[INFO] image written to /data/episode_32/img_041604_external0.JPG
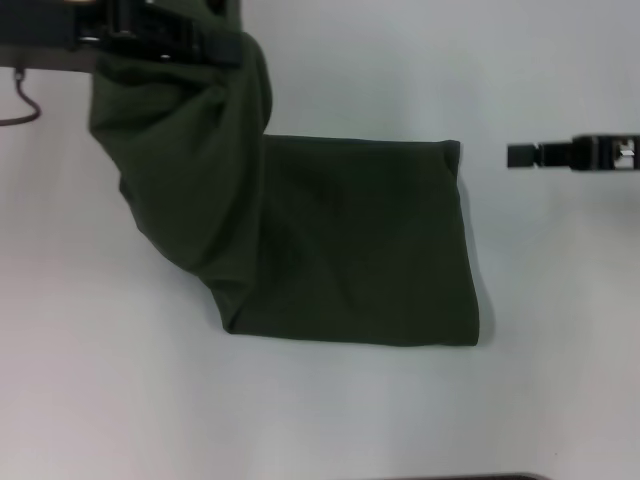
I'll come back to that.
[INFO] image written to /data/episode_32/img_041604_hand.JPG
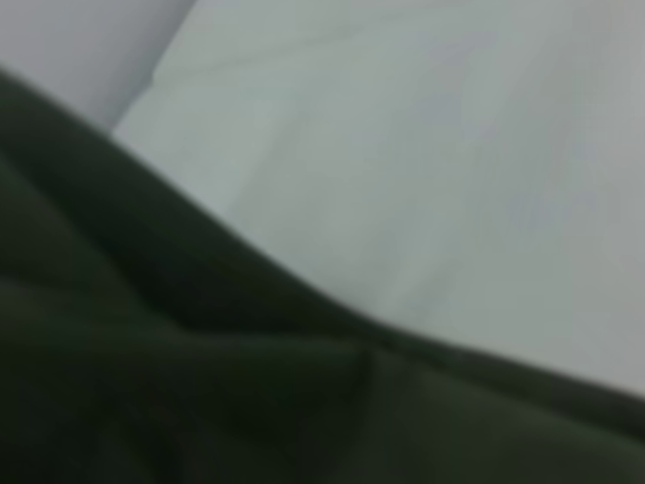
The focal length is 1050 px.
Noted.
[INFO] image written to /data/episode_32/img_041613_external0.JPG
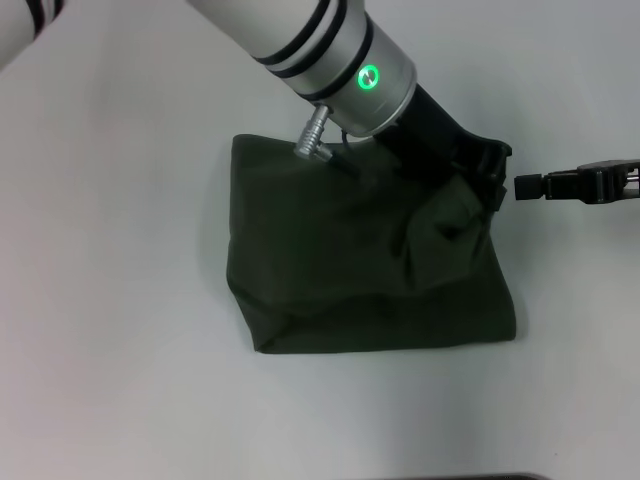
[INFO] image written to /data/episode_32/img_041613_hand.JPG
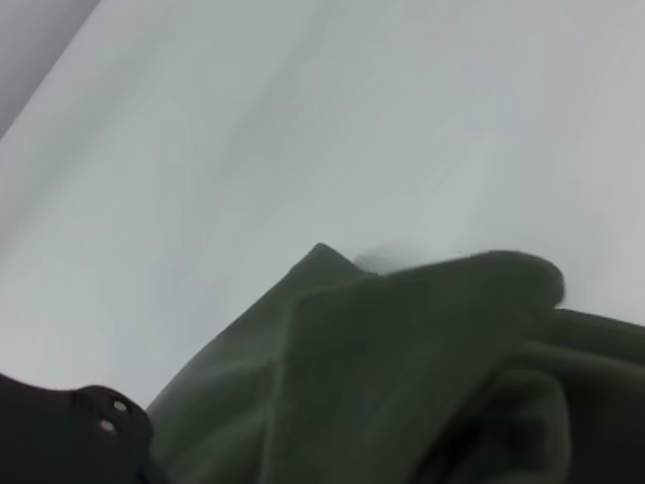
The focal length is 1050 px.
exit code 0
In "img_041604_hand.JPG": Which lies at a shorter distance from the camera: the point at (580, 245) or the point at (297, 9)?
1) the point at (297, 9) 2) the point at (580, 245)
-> 2
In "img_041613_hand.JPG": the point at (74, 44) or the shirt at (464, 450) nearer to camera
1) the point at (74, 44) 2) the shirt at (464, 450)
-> 2
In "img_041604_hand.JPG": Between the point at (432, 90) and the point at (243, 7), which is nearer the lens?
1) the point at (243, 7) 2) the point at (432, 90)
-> 2
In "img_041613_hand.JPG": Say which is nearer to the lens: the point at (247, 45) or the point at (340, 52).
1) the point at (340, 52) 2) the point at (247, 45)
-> 1
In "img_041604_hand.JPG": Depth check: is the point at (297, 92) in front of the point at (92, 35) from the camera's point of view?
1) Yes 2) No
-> 1
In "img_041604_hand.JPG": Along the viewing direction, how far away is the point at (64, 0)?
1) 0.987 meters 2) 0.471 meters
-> 1
